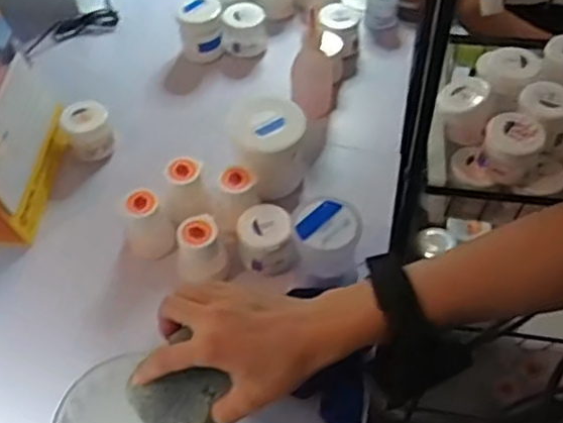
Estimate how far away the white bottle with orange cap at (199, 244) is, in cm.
64.1
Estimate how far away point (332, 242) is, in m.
0.601
